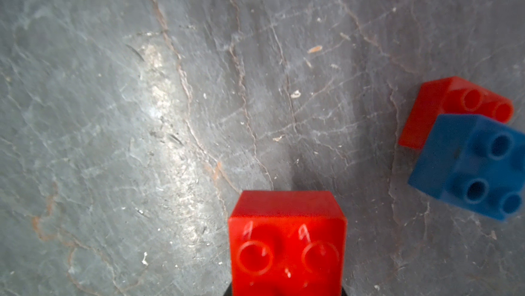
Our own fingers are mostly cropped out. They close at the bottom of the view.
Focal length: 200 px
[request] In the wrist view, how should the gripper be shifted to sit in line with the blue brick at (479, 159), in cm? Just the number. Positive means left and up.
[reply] -7.3, 5.8
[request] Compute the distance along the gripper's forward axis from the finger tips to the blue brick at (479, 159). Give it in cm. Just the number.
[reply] 0.7
